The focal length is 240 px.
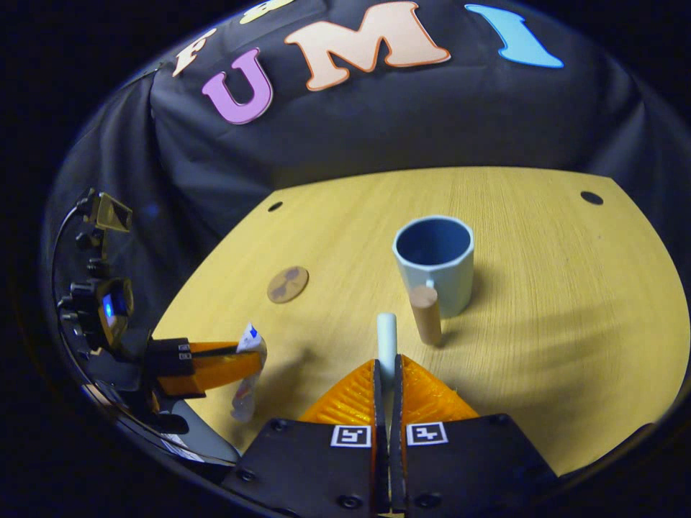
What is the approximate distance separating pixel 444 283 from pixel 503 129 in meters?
0.488

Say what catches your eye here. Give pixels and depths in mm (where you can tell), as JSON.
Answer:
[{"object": "pale blue cup", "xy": [435, 263]}, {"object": "black cloth wall", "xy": [386, 122], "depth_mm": 483}, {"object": "white toothbrush", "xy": [386, 333], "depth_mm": 141}, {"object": "tube", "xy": [244, 399]}, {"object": "wooden peg handle", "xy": [425, 324], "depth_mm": 178}]

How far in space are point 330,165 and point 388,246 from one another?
1.345 feet

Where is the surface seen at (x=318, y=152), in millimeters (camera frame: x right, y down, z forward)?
(-91, -350, 611)

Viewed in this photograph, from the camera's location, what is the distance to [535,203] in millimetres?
315

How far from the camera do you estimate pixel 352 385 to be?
10.6 centimetres

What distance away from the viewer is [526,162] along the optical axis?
39.6 centimetres

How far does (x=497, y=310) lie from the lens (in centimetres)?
21.7

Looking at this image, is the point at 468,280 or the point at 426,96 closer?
the point at 468,280

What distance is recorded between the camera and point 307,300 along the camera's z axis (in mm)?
355

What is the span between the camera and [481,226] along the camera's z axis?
0.329 m

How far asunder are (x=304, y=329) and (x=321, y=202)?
42.5 cm

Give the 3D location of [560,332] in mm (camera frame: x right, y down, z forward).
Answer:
(229, 92, 156)

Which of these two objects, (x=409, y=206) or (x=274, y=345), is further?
(x=409, y=206)

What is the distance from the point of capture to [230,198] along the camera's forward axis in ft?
2.429

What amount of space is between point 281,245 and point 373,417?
48.7cm

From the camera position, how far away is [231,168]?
646 mm

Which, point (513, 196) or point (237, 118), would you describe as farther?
point (237, 118)
